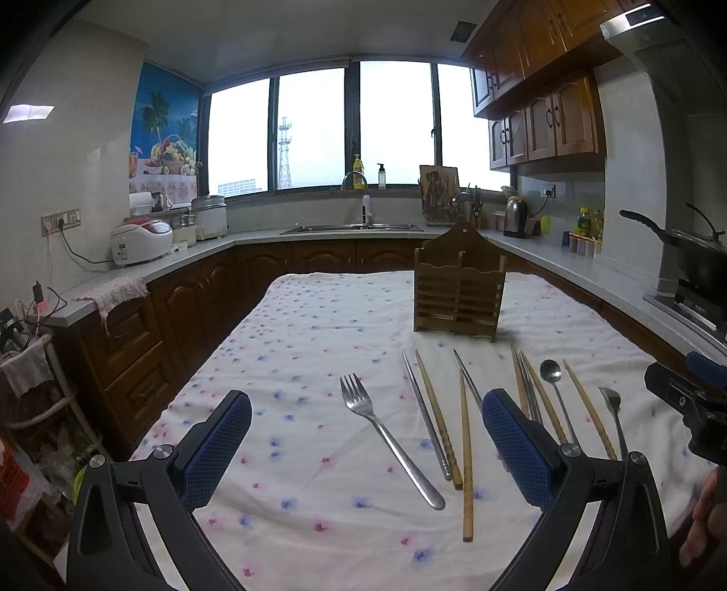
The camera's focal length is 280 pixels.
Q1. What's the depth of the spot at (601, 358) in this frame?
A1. 369mm

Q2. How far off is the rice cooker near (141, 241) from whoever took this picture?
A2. 1024mm

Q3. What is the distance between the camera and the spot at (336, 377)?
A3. 378mm

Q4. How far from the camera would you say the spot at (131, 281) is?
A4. 764mm

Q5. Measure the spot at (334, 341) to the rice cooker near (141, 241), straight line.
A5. 1253mm

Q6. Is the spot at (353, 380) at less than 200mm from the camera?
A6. No

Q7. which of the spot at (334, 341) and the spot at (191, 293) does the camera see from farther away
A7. The spot at (191, 293)

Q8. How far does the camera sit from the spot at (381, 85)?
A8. 1600mm

